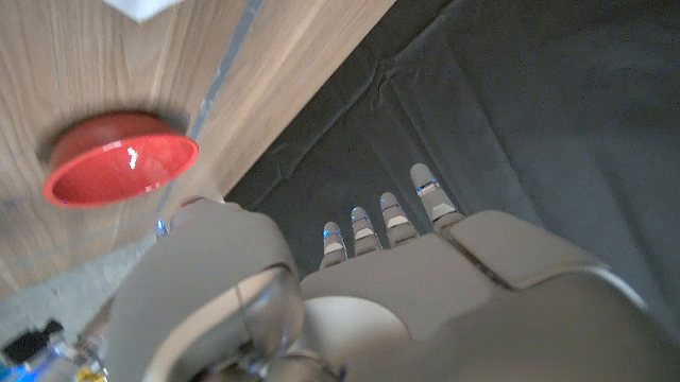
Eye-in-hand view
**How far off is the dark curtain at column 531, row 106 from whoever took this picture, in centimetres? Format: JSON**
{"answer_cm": 34.7}

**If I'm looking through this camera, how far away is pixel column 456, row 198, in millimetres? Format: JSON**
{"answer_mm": 449}

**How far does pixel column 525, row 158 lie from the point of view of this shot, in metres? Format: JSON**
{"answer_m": 0.370}

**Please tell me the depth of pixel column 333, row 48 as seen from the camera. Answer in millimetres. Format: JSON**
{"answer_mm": 424}

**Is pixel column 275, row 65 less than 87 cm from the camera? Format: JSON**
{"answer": true}

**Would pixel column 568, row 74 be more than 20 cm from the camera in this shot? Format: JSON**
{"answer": true}

